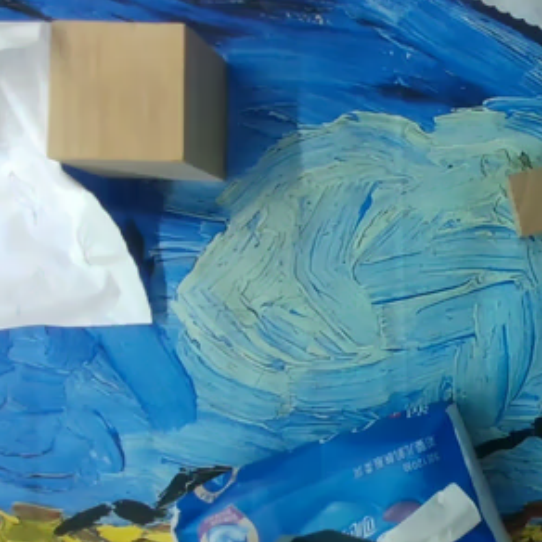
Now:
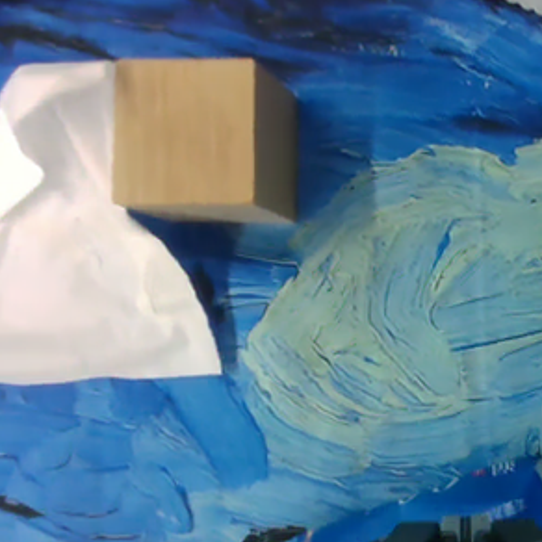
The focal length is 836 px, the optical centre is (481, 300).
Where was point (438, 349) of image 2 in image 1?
[360, 303]
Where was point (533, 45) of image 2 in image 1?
[452, 20]
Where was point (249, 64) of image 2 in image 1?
[180, 28]
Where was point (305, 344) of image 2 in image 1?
[233, 296]
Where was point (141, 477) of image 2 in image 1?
[75, 420]
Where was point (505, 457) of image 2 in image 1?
[420, 402]
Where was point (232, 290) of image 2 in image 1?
[163, 244]
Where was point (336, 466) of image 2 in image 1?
[263, 411]
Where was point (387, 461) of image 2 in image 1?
[310, 406]
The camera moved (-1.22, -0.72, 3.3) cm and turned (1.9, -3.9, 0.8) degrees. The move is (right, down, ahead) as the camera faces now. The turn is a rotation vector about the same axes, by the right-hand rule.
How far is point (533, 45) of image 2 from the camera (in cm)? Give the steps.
Match in image 1: (452, 20)
Lens distortion: small
Without the rotation = (452, 20) rotated by (-1.9, 3.9, -0.8) degrees = (505, 51)
Parallax in x = 505 - 533 = -28 px
Pixels from centre = 505 - 481 = 24 px
Depth = (focal length · move right - pixels from centre · move ahead) / parallax = (836 · (-1.22) - 24 · 3.3) / (-28) = (-1019.92 - 79.2) / (-28) = -1099.12 / (-28) = 39.3 cm
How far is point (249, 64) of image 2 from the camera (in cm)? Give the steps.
Match in image 1: (180, 28)
Lens distortion: small
Without the rotation = (180, 28) rotated by (-1.9, 3.9, -0.8) degrees = (242, 68)
Parallax in x = 242 - 249 = -7 px, too small to triangulate
Estimated depth ≈ 34.4 cm
